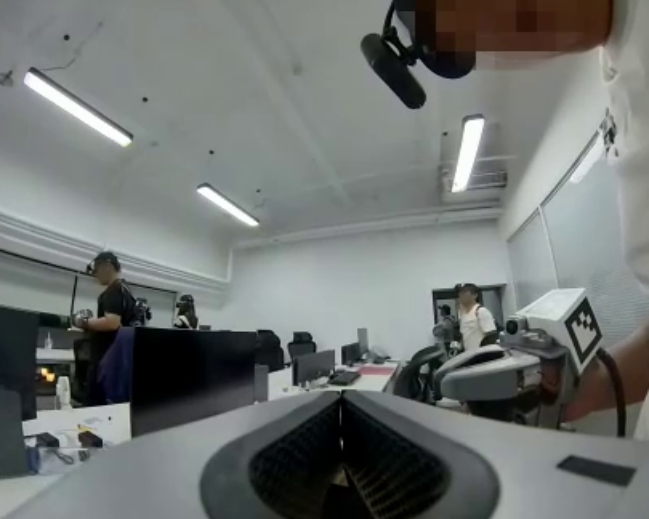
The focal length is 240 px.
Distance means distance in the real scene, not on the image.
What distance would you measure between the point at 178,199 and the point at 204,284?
161.0 cm

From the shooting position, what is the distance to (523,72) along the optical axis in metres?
1.66

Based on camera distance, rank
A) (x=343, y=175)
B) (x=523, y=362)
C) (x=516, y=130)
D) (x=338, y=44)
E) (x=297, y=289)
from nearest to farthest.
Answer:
(x=523, y=362), (x=338, y=44), (x=516, y=130), (x=343, y=175), (x=297, y=289)

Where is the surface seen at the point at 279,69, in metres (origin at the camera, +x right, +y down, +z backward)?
(-0.463, -1.888, -2.052)

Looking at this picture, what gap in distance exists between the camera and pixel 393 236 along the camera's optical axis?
3.91 metres

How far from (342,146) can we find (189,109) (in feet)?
6.39

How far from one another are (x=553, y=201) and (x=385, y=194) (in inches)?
104.31

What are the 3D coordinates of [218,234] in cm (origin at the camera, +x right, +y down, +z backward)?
(-222.7, -52.9, -489.7)

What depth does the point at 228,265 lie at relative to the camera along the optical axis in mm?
4838

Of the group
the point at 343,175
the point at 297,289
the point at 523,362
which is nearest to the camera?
the point at 523,362

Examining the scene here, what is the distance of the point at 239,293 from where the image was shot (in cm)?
464.5

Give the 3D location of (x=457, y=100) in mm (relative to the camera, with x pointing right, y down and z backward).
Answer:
(1547, -1911, -2343)

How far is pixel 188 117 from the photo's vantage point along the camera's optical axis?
2.45 metres

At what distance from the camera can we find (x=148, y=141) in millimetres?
2428

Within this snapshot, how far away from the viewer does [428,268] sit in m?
3.60

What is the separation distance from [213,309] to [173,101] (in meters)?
3.75

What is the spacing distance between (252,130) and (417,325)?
3.56 meters

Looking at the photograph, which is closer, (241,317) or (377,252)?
(377,252)

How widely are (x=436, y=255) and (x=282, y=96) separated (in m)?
3.06

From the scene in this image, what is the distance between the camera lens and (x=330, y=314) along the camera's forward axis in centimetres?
393.0

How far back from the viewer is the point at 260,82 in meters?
2.05

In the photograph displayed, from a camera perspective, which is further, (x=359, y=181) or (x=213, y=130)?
(x=359, y=181)

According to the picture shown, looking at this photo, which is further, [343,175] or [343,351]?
[343,175]
